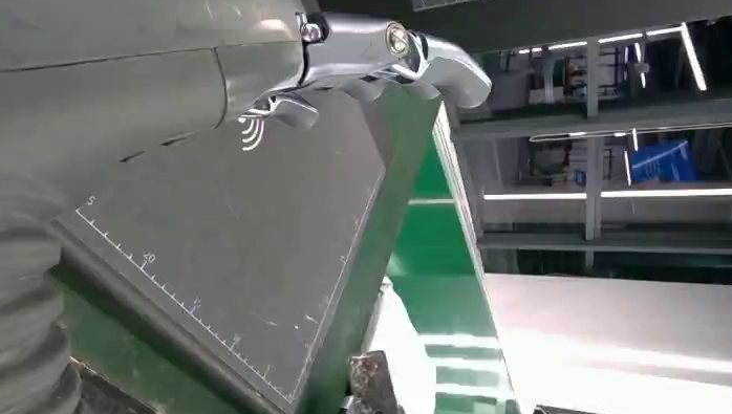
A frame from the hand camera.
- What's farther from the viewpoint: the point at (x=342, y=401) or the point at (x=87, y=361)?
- The point at (x=342, y=401).
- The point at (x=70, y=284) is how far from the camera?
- 229 millimetres.
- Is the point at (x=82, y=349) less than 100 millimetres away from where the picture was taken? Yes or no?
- No.
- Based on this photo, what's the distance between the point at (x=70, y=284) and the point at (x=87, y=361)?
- 47 millimetres.
